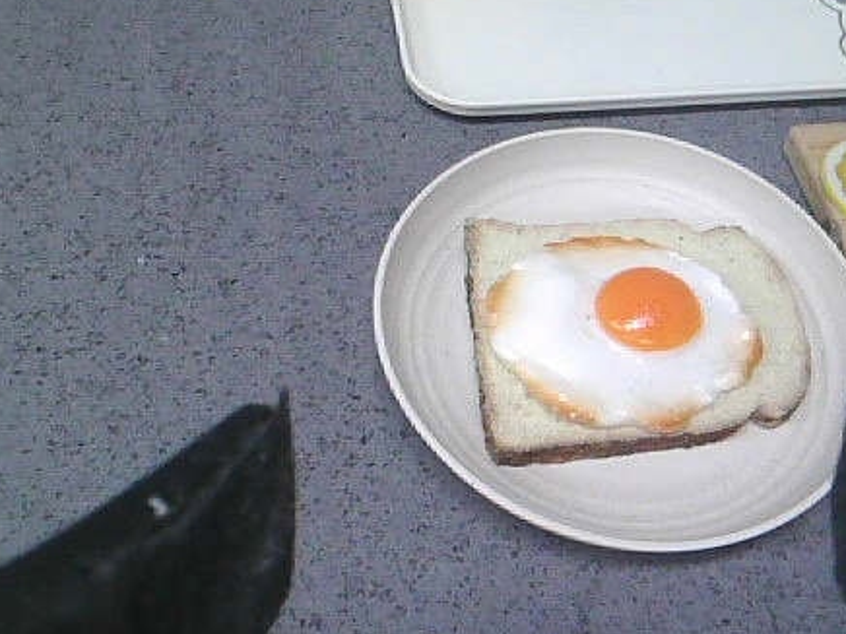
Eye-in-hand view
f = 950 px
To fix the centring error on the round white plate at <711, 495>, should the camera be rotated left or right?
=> right
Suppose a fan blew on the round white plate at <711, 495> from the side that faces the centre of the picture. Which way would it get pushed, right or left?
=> right
